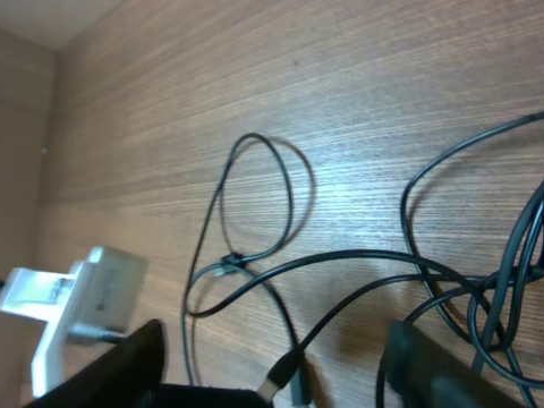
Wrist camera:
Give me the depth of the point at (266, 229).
0.279 m
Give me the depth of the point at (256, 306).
0.280 m
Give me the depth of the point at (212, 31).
0.348 m
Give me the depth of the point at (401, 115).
0.213 m
